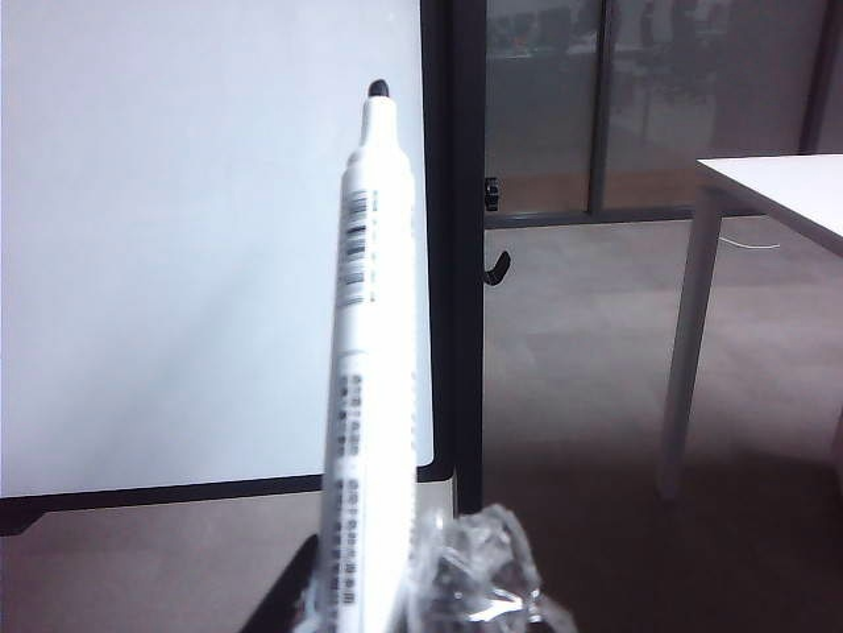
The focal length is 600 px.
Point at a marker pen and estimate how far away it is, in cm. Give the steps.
Position in the image: (362, 383)
Endpoints: (332, 355), (414, 360)
Size in the image = √((414 − 332)² + (360 − 355)²) = 82 px
Real size ≈ 1.4 cm
Distance from the camera = focal length × real size ÷ size in the image = 600 × 1.4 ÷ 82 = 10.2 cm
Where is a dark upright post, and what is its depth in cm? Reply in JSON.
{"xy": [455, 249], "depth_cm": 39.8}
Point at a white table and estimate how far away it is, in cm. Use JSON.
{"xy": [777, 186], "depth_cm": 92.1}
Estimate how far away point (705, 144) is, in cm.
303.6
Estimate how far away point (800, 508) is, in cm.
134.8
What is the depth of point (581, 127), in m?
2.995
